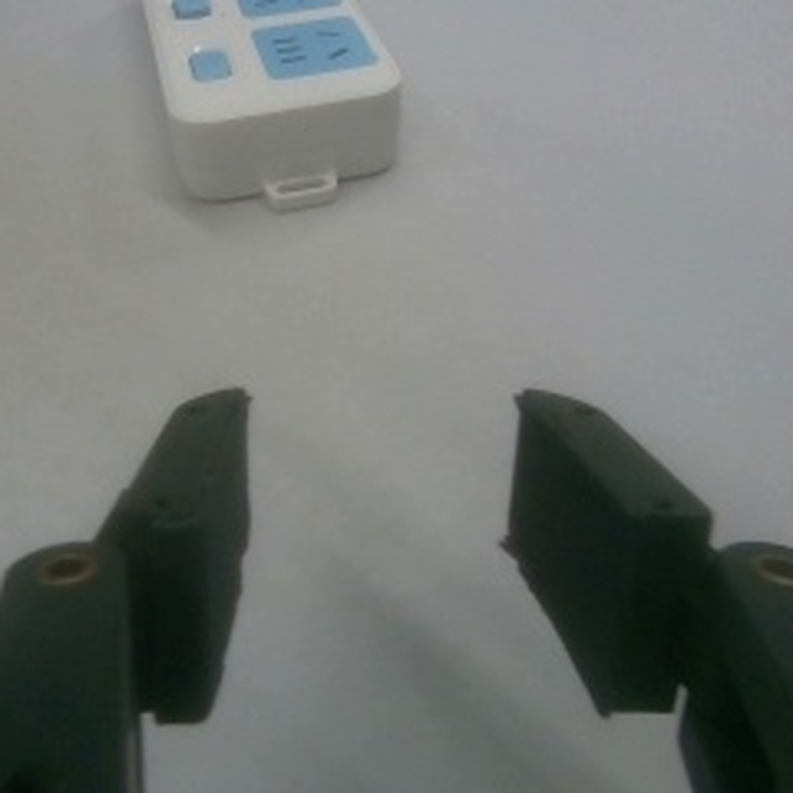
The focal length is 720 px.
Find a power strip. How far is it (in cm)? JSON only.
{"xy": [279, 74], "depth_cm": 21.4}
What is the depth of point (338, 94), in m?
0.206
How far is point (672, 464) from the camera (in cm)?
15.9
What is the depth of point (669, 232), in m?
0.207
